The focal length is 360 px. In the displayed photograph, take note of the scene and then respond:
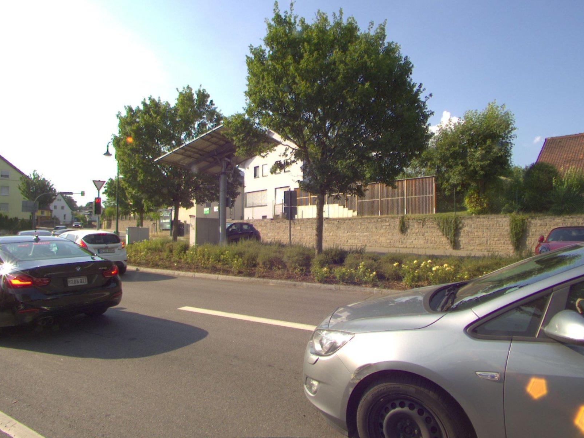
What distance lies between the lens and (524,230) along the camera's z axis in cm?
1897

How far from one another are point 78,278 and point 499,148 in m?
21.4

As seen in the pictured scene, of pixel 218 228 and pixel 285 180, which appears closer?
pixel 218 228

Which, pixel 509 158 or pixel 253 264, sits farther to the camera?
pixel 509 158

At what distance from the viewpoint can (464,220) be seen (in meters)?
21.2

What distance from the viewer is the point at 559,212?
1914 cm

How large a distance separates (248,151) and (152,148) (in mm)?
8534

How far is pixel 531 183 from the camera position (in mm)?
19917

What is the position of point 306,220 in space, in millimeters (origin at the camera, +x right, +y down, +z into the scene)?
(1178, 125, 30100)

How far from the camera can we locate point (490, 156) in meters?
19.7

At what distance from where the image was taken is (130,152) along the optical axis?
16759 millimetres

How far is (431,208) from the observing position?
2482 cm

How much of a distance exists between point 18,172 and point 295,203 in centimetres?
6509

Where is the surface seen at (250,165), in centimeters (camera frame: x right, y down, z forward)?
(-508, -625, 4373)

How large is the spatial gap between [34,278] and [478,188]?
917 inches

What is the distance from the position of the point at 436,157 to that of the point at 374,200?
299 inches

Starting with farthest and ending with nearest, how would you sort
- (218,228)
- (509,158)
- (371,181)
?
(509,158) > (218,228) > (371,181)

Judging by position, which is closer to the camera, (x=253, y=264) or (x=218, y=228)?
(x=253, y=264)

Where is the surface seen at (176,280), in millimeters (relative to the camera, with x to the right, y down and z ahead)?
(-3452, 1747, 10466)

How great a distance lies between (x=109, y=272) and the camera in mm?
5495

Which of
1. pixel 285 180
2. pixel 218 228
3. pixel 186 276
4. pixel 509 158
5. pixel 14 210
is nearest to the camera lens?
pixel 186 276

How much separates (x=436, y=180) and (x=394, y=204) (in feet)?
14.3

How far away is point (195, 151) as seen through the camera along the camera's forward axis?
14.4 meters
